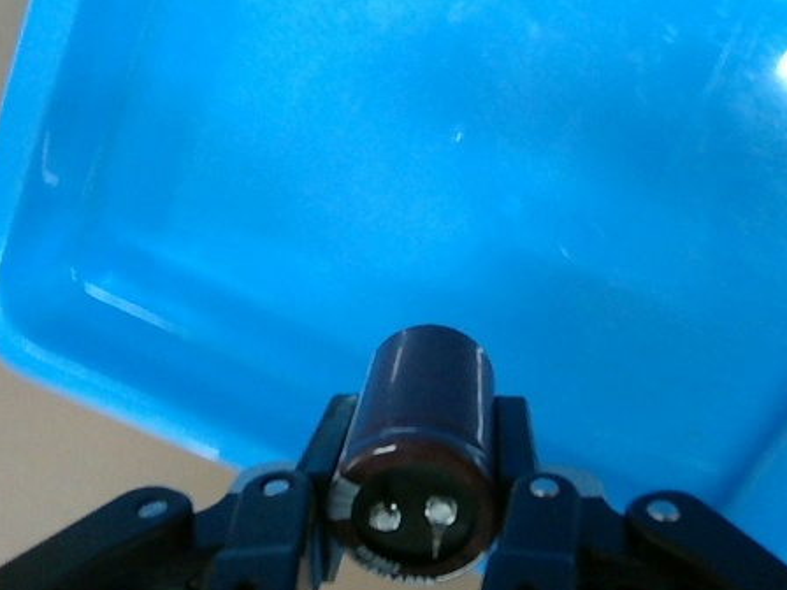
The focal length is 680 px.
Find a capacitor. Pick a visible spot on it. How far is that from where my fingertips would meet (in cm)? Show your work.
Where the fingertips would meet: pixel (426, 459), depth ≈ 16.4 cm
Capacitor: pixel (417, 441), depth ≈ 12.0 cm
Forward = object depth − fingertip depth = 12.0 − 16.4 = -4.4 cm
Right of the fingertips ≈ 0.1 cm
Down from the fingertips ≈ -2.0 cm
Straight-line distance = √(forward² + right² + down²) = √((-4.4)² + 0.1² + (-2.0)²) = 4.8 cm
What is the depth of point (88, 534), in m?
0.10
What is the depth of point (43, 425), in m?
0.29
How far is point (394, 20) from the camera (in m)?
0.23
